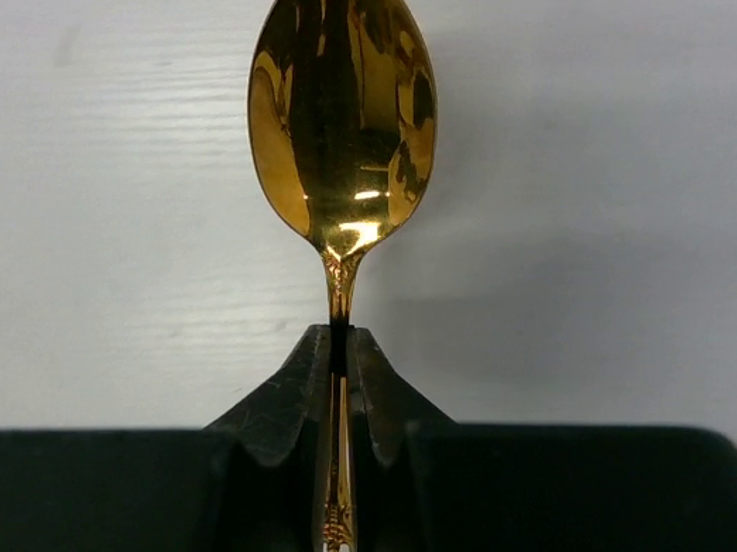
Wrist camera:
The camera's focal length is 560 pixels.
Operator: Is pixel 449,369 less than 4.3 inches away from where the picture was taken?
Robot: No.
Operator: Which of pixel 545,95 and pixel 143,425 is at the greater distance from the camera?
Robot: Pixel 143,425.
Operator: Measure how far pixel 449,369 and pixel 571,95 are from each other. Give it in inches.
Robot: About 3.5 inches.
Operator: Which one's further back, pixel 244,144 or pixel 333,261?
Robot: Pixel 244,144.
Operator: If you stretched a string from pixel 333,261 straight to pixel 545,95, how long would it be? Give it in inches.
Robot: About 3.2 inches.
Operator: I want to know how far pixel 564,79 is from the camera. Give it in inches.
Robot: About 6.3 inches.
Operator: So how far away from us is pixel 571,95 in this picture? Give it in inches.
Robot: About 6.3 inches.
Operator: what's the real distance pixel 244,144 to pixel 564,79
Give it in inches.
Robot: About 3.8 inches.
